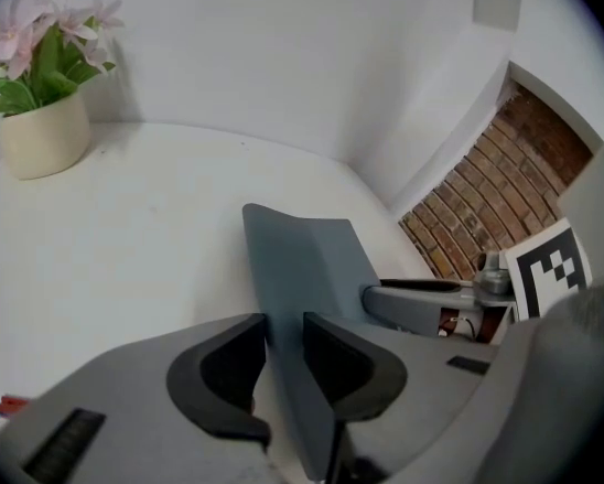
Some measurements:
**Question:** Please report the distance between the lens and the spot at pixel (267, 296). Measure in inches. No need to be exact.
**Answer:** About 5 in

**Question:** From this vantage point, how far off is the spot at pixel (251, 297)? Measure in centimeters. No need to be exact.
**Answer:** About 13 cm

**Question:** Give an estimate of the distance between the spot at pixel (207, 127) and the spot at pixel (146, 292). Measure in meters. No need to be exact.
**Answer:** About 0.31 m

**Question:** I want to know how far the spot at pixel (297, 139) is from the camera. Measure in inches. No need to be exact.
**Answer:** About 14 in

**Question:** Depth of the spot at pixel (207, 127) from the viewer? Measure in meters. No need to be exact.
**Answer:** About 0.24 m

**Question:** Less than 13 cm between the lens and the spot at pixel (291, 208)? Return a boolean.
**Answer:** False

